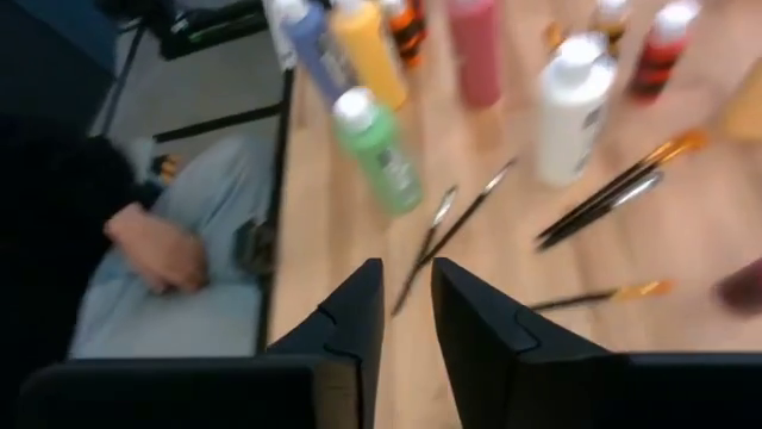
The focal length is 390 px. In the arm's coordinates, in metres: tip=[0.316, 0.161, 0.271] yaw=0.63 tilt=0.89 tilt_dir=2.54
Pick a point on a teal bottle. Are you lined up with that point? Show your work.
Teal bottle: pixel (363, 118)
Spot straight below the gripper: (505, 363)
Gap right in the image ≈ -0.072 m
Gap up in the image ≈ 0.173 m
Image right, in the arm's axes = (cos(yaw), sin(yaw)) = (cos(0.63), sin(0.63)) = (0.808, 0.589)
Image up, in the arm's axes = (-sin(yaw), cos(yaw)) = (-0.589, 0.808)
Move = gap right · image right + gap up · image up = -0.072 · (0.808, 0.589) + 0.173 · (-0.589, 0.808) = (-0.160, 0.097) m
New position = tip + move = (0.316, 0.161) + (-0.160, 0.097) = (0.156, 0.258) m
Length of the move = √((-0.160)² + 0.097²) = 0.187 m
Lined up (within 0.02 m)? 0.187 ≥ 0.02, so no
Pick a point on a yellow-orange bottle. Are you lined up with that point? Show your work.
Yellow-orange bottle: pixel (358, 28)
Spot straight below the gripper: (505, 363)
Gap right in the image ≈ -0.088 m
Gap up in the image ≈ 0.308 m
Image right, in the arm's axes = (cos(yaw), sin(yaw)) = (cos(0.63), sin(0.63)) = (0.808, 0.589)
Image up, in the arm's axes = (-sin(yaw), cos(yaw)) = (-0.589, 0.808)
Move = gap right · image right + gap up · image up = -0.088 · (0.808, 0.589) + 0.308 · (-0.589, 0.808) = (-0.253, 0.197) m
New position = tip + move = (0.316, 0.161) + (-0.253, 0.197) = (0.063, 0.358) m
Length of the move = √((-0.253)² + 0.197²) = 0.321 m
Lined up (within 0.02 m)? 0.321 ≥ 0.02, so no
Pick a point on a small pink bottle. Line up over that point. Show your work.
Small pink bottle: pixel (472, 61)
Spot straight below the gripper: (505, 363)
Gap right in the image ≈ 0.013 m (measured parallel to the ground, though from here the point appears left of the landing spot)
Gap up in the image ≈ 0.284 m
Image right, in the arm's axes = (cos(yaw), sin(yaw)) = (cos(0.63), sin(0.63)) = (0.808, 0.589)
Image up, in the arm's axes = (-sin(yaw), cos(yaw)) = (-0.589, 0.808)
Move = gap right · image right + gap up · image up = 0.013 · (0.808, 0.589) + 0.284 · (-0.589, 0.808) = (-0.157, 0.237) m
New position = tip + move = (0.316, 0.161) + (-0.157, 0.237) = (0.159, 0.398) m
Length of the move = √((-0.157)² + 0.237²) = 0.284 m
Lined up before the move (within 0.02 m)? 0.284 ≥ 0.02, so no
